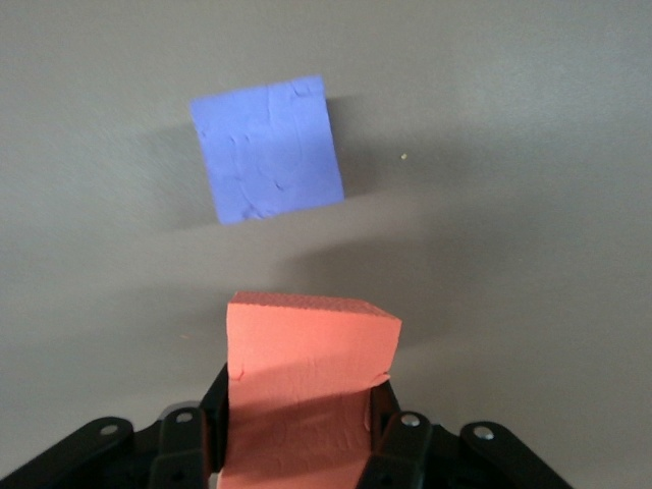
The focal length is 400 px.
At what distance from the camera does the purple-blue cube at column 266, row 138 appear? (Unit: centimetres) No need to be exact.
18

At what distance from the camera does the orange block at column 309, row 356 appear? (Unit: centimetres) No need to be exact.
13

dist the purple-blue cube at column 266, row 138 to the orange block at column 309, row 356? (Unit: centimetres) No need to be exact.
10

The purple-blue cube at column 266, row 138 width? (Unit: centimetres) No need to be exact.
6

